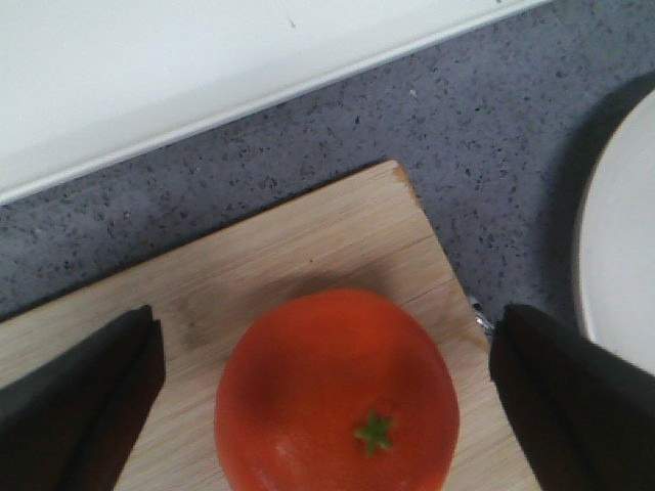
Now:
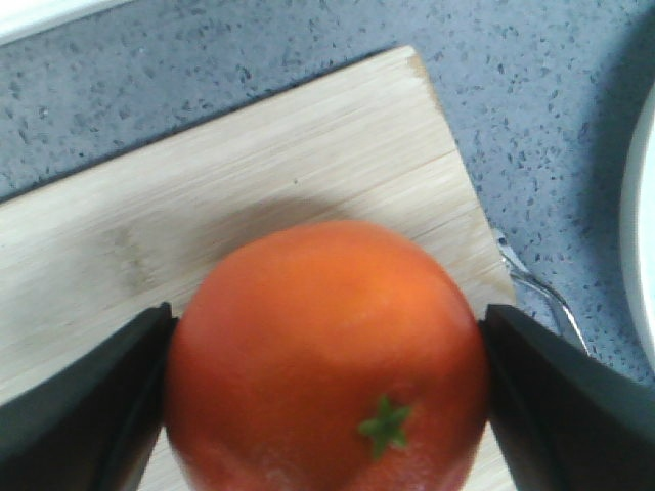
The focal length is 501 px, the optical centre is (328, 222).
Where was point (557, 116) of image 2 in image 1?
[516, 206]
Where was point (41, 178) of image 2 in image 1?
[121, 263]
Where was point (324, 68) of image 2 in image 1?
[332, 176]
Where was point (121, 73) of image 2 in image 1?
[182, 185]
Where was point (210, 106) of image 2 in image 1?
[247, 206]
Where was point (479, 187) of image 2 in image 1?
[458, 263]
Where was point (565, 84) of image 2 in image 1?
[521, 182]
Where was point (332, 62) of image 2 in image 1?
[337, 172]
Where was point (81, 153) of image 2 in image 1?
[151, 244]
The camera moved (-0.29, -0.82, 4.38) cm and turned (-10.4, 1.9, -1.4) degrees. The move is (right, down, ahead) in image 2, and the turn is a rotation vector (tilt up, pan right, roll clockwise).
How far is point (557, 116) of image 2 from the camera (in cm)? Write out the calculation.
Same point in image 1: (516, 206)
Lens distortion: small
Corrected for the turn = (516, 206) rotated by (10.4, -1.9, 1.4) degrees = (503, 119)
Parallax in x = 503 - 557 = -54 px
Pixels from centre = 503 - 328 = 175 px
Depth = (focal length * move right - pixels from centre * move ahead) / parallax = (501 * (-0.29) - 175 * 4.38) / (-54) = (-145.29 - 766.5) / (-54) = -911.79 / (-54) = 16.9 cm
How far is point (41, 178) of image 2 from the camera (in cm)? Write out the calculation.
Same point in image 1: (121, 263)
Lens distortion: small
Corrected for the turn = (121, 263) rotated by (10.4, -1.9, 1.4) degrees = (101, 166)
Parallax in x = 101 - 41 = 60 px
Pixels from centre = 101 - 328 = -227 px
Depth = (focal length * move right - pixels from centre * move ahead) / parallax = (501 * (-0.29) - (-227) * 4.38) / 60 = (-145.29 - (-994.26)) / 60 = 848.97 / 60 = 14.1 cm
